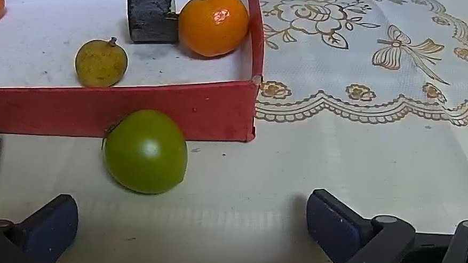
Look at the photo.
<question>Suppose the robot wants the green fruit located at [145, 151] dead centre in its view. Should it rotate the camera left or right?</question>
<answer>Left.</answer>
<question>Suppose a fan blew on the green fruit located at [145, 151] from the side that faces away from the centre of the picture. Which way would it get pushed, left or right?</question>
<answer>Right.</answer>
<question>After a vertical flip (top swapped with bottom), which half of the image would the part of the red tray located at [36, 105] be in, right or left?</question>
<answer>Left.</answer>
